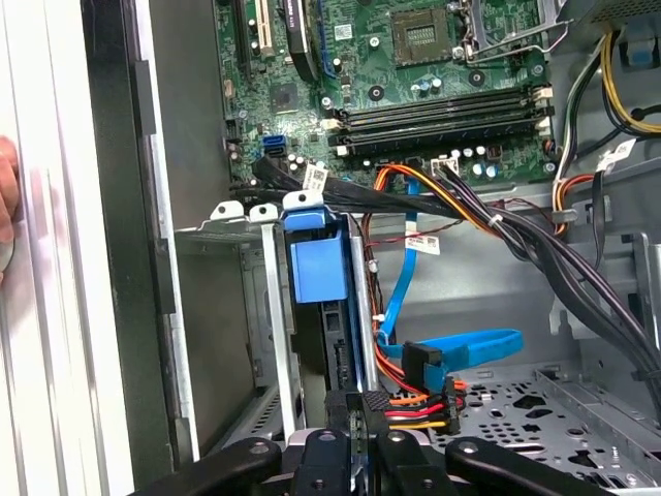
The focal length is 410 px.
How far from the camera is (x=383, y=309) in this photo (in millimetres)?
330

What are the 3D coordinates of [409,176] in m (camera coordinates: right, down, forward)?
(0.054, -0.051, 0.273)

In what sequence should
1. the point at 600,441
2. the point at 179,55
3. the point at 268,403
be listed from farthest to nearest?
the point at 268,403 → the point at 179,55 → the point at 600,441

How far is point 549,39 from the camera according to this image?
0.29m

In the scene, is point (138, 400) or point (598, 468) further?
point (598, 468)

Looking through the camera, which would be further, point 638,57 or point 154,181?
point 638,57

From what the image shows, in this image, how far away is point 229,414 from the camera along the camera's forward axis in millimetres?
258

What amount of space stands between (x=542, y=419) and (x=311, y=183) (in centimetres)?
19.9

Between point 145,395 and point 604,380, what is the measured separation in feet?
0.93

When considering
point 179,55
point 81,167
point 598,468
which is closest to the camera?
point 598,468

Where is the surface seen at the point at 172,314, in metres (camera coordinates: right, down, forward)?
(-0.066, 0.026, 0.173)

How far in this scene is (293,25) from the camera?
250 millimetres

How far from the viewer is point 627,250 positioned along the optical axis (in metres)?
0.30

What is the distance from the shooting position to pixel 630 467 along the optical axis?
0.608ft

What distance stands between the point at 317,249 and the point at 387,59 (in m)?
0.21

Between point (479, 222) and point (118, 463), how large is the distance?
0.36 meters

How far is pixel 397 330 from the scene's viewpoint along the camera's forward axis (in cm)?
33.0

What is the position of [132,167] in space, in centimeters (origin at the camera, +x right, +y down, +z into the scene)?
(-8.0, -3.5, 16.8)

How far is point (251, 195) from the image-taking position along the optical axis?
28.1 cm

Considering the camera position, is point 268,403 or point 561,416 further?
point 268,403

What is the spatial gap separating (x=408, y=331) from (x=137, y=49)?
0.26 meters

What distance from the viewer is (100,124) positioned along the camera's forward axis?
0.17 metres

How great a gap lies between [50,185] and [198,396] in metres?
0.27
